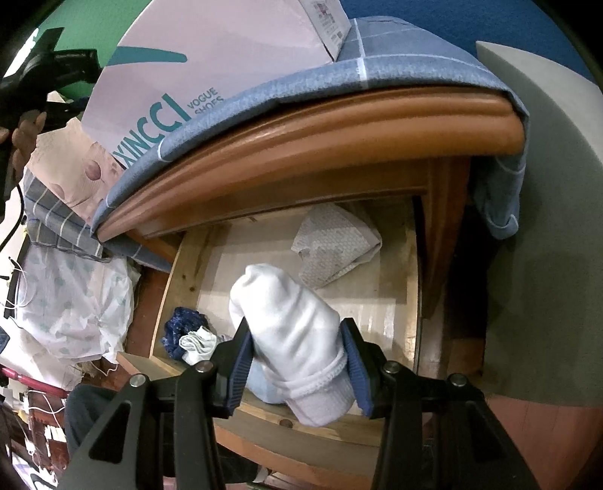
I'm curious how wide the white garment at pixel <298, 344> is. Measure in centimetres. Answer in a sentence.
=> A grasp on the white garment at pixel <298, 344> requires a jaw opening of about 4.5 centimetres.
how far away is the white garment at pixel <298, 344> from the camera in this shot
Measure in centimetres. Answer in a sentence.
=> The white garment at pixel <298, 344> sits 9.6 centimetres from the camera.
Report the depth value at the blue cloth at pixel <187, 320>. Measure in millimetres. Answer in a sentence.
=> From the lens, the blue cloth at pixel <187, 320> is about 308 millimetres away.
